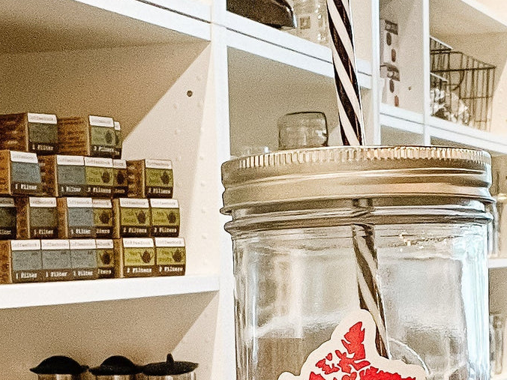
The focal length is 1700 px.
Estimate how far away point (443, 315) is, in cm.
58.4
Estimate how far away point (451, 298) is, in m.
0.586
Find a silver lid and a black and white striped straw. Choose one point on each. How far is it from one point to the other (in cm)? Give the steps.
Silver lid: at (355, 174), depth ~ 52.5 cm
Black and white striped straw: at (374, 308), depth ~ 53.8 cm
Offset in the image plane ~ 4.1 cm
Depth offset = 53.8 - 52.5 = 1.3 cm
Total distance = sqrt(offset in the image plane**2 + depth offset**2) = sqrt(4.1**2 + 1.3**2) = 4.3 cm
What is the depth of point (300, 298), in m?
0.578
